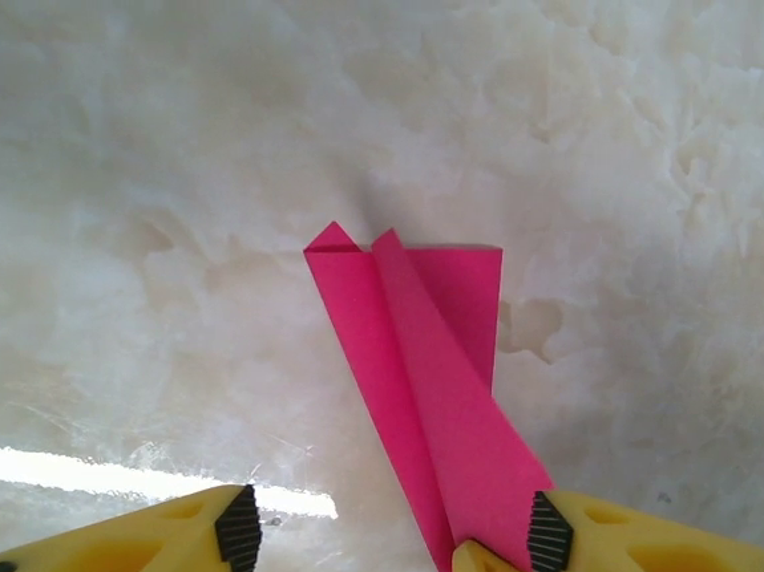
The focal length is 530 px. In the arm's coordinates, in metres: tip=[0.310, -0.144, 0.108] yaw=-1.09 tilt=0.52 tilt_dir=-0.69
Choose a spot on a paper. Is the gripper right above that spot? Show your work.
Paper: at (413, 312)
Spot straight below the gripper: (261, 360)
Offset right in the image ≈ 0.047 m
Offset up in the image ≈ 0.016 m
Image right, in the arm's axes = (cos(yaw), sin(yaw)) = (cos(-1.09), sin(-1.09)) = (0.462, -0.887)
Image up, in the arm's axes = (-sin(yaw), cos(yaw)) = (0.887, 0.462)
Move = offset right × image right + offset up × image up = 0.047 × (0.462, -0.887) + 0.016 × (0.887, 0.462) = (0.036, -0.034) m
Target = tip + move = (0.310, -0.144) + (0.036, -0.034) = (0.346, -0.178) m
Distance to move = √(0.036² + (-0.034)²) = 0.050 m
Lined up (within 0.02 m)? 0.050 ≥ 0.02, so no
